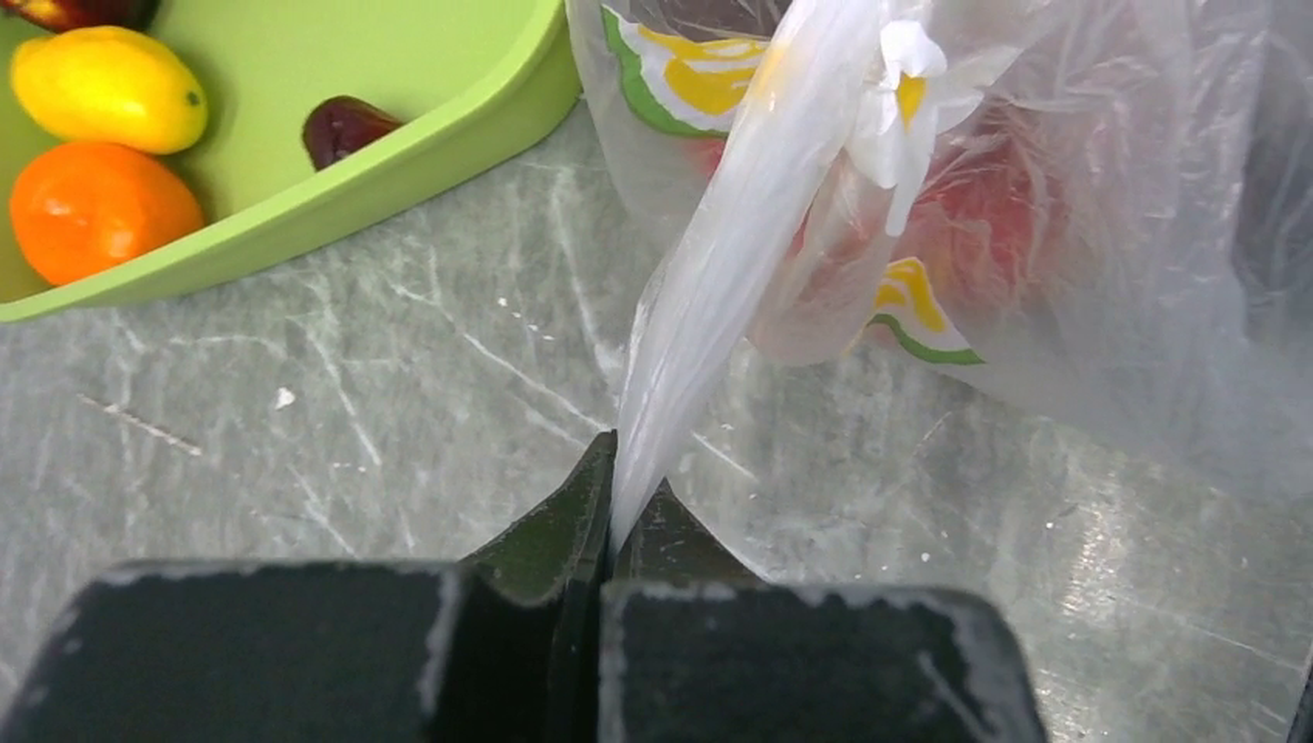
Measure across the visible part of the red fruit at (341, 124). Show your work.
Real size ≈ 3.5 cm
Endpoints: (304, 145), (375, 107)
Size in the image = sqrt((375 - 304)^2 + (145 - 107)^2) = 81 px
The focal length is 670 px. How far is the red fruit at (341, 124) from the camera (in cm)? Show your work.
Distance = focal length * real size / size in the image = 670 * 3.5 / 81 = 29.0 cm
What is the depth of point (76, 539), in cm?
39.0
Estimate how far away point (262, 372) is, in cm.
35.4
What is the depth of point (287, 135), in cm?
35.4
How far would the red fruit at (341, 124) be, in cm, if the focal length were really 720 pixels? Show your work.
Distance = focal length * real size / size in the image = 720 * 3.5 / 81 = 31.1 cm
